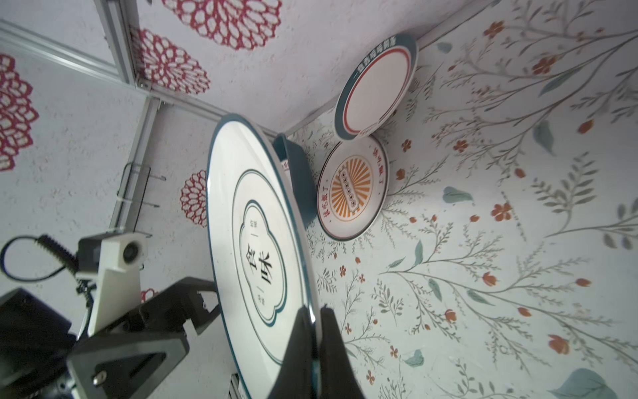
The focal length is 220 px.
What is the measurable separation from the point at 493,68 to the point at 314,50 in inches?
11.96

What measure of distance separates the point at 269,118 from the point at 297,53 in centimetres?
28.6

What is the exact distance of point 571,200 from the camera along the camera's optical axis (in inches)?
6.95

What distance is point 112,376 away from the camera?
17.4 centimetres

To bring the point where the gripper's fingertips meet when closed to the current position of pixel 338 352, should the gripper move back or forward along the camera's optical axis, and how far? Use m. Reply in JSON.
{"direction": "back", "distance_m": 0.026}

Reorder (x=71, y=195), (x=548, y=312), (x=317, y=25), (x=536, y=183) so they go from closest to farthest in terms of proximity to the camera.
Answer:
1. (x=548, y=312)
2. (x=536, y=183)
3. (x=317, y=25)
4. (x=71, y=195)

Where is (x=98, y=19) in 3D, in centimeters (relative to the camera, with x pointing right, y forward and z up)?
(-42.3, 43.0, 31.6)

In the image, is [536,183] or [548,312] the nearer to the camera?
[548,312]

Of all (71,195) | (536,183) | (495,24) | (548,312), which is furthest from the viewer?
(71,195)

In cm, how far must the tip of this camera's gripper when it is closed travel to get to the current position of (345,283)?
29.1

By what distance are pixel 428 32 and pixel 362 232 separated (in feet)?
0.999

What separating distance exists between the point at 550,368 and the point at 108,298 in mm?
380

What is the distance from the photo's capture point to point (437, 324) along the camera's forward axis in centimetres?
23.9

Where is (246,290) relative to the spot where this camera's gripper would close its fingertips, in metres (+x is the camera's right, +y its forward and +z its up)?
(-0.055, 0.082, -0.021)

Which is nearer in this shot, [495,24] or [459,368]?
[459,368]

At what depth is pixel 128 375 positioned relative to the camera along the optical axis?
18.2 cm

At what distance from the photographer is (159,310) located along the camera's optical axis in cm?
24.8

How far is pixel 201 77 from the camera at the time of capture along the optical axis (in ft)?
1.839

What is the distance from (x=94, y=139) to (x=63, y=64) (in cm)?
16.9

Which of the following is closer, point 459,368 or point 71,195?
point 459,368

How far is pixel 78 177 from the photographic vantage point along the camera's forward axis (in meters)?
0.536

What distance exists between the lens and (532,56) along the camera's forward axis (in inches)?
8.46

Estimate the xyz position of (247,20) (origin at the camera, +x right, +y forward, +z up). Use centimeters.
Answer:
(-12.1, 39.0, 28.5)

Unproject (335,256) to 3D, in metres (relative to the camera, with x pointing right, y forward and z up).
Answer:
(0.033, 0.401, -0.106)

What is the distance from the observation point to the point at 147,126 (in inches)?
23.49

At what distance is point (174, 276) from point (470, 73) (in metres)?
0.777

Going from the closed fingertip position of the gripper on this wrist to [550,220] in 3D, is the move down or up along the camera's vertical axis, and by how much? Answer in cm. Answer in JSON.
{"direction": "up", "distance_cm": 3.0}
